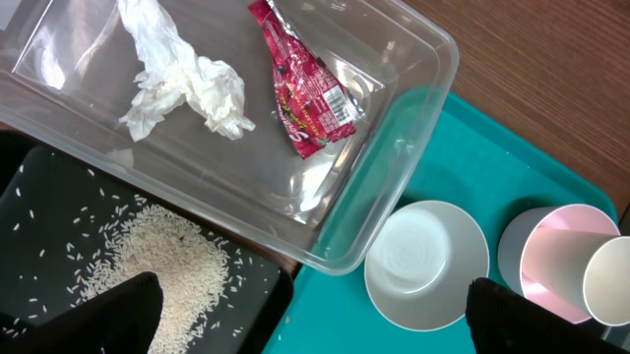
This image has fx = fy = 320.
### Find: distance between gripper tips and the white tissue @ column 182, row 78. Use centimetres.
That's about 20.5 centimetres.

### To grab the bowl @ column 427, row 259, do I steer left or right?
I'm going with right.

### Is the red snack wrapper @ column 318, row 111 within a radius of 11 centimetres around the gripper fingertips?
nope

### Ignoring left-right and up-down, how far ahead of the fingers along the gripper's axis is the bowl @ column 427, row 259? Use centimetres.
The bowl @ column 427, row 259: 19.1 centimetres.

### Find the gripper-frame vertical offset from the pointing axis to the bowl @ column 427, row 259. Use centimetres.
For the arm to point straight at the bowl @ column 427, row 259, its up/down shift in the gripper's own frame is 15.0 centimetres down.

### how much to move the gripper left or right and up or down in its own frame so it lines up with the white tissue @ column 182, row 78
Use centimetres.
The gripper should go 9.9 centimetres to the left and 3.4 centimetres up.

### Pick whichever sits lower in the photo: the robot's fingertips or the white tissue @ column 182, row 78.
The robot's fingertips are lower in the photo.

